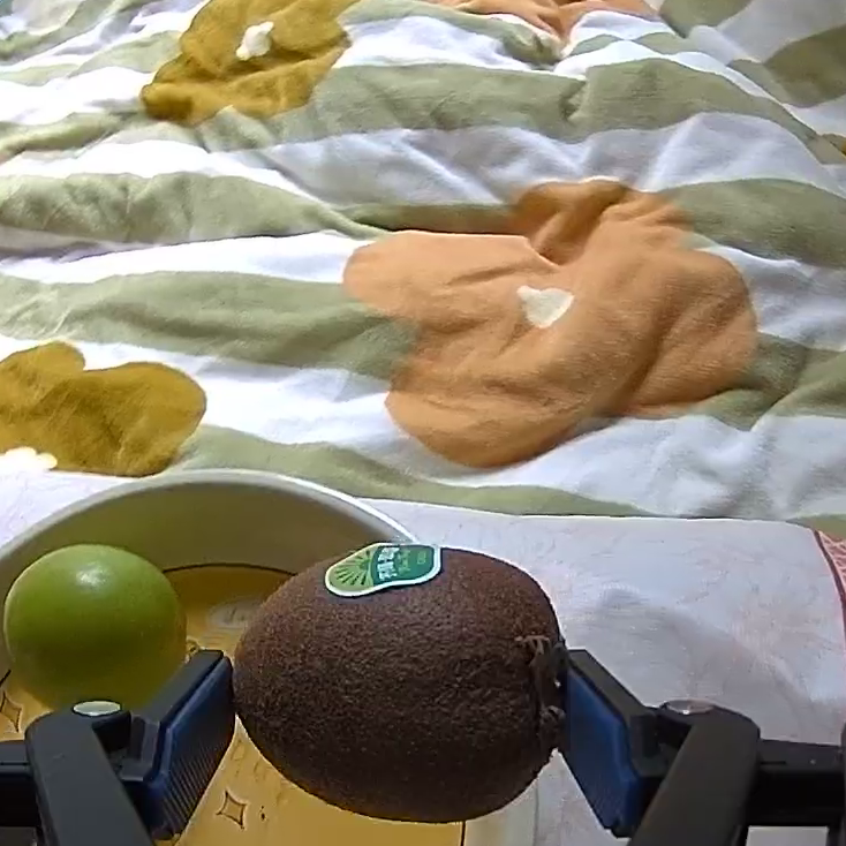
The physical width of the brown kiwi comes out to 50 millimetres.
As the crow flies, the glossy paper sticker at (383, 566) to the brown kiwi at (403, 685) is 21 millimetres.
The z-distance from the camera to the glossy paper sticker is 134 millimetres.
